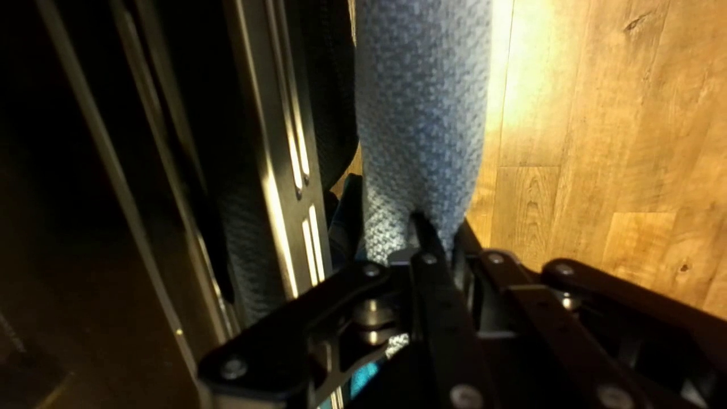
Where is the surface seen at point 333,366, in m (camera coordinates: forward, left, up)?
(0.107, 0.008, -0.041)

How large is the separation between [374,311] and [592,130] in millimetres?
1042

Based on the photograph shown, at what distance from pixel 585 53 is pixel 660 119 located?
0.245m

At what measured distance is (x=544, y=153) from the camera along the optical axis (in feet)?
3.384

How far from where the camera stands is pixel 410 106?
5.62 inches

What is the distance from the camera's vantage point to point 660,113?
3.122 ft

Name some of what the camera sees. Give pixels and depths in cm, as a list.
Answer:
- towel (423, 102): 14.1 cm

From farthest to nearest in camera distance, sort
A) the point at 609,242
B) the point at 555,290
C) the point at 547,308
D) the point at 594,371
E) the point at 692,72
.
the point at 609,242 → the point at 692,72 → the point at 555,290 → the point at 547,308 → the point at 594,371

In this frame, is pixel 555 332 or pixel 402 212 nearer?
pixel 555 332

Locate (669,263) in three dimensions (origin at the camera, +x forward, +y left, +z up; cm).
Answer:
(114.8, -83.6, -16.1)

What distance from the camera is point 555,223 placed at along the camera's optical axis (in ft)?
3.695

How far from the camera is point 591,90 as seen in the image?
94.5 centimetres

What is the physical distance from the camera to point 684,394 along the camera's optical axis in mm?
92

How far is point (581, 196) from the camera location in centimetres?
107.9

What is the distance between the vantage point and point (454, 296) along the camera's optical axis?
4.02 inches

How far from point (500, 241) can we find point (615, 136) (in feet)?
1.274

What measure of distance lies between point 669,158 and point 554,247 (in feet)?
1.143

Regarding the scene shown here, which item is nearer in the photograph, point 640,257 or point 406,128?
point 406,128
